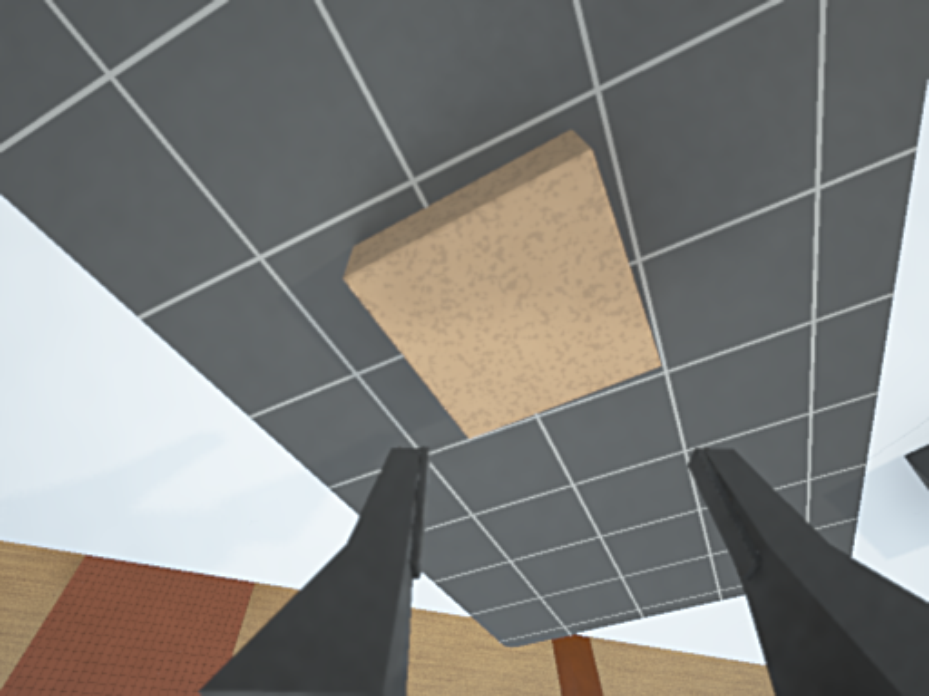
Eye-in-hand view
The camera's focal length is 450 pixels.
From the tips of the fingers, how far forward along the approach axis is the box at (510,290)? About 4.4 cm.
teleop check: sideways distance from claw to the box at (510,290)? Left 0.9 cm.
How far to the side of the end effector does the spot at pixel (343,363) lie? Left 6.9 cm.
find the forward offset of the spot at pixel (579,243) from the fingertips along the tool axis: About 4.4 cm.
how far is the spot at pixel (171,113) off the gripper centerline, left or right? Left 9.9 cm.
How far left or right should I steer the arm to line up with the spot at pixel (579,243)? Right 0.8 cm.
